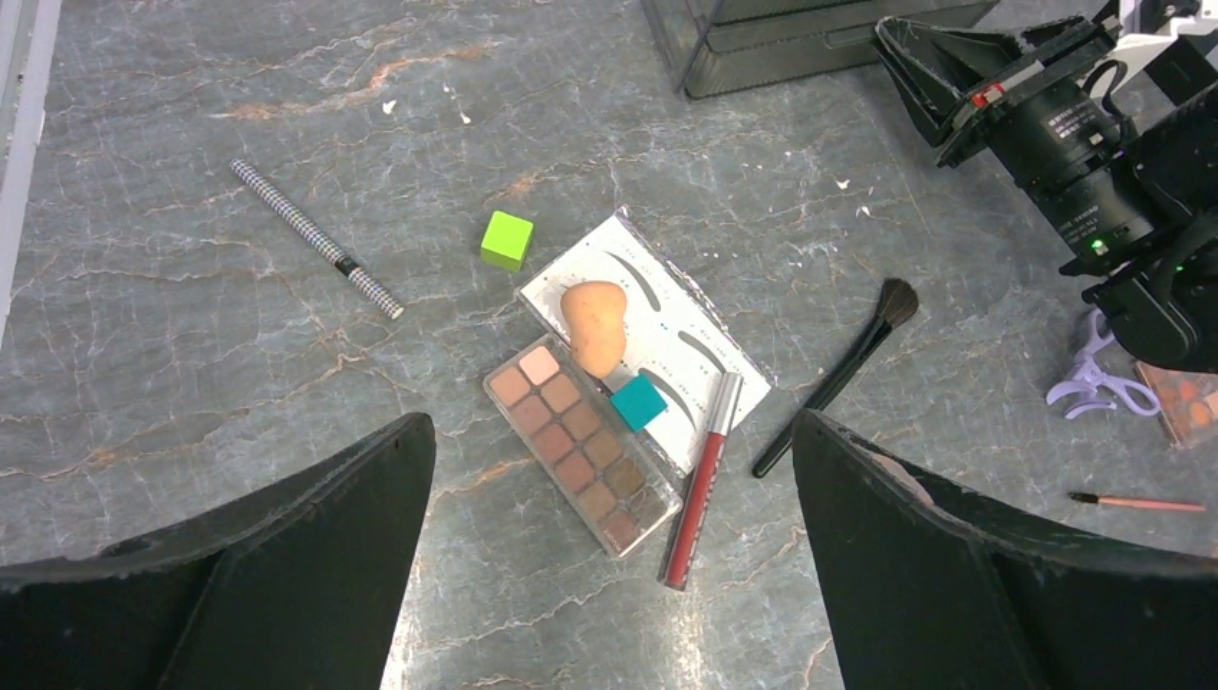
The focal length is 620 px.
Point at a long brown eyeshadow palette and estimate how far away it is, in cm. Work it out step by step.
Location: (556, 408)
Endpoints: (517, 355), (650, 532)
Size in the image = √((650 - 517)² + (532 - 355)²) = 221 px
Physical size ≈ 13.0 cm
Distance from the camera = focal length × physical size / size in the image = 620 × 13.0 / 221 = 36.5 cm
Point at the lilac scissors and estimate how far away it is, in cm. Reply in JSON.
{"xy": [1089, 380], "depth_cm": 43.4}
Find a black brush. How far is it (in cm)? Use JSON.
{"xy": [898, 298], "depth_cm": 42.5}
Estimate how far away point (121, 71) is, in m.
0.360
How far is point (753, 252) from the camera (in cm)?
42.1
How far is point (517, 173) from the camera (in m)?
0.397
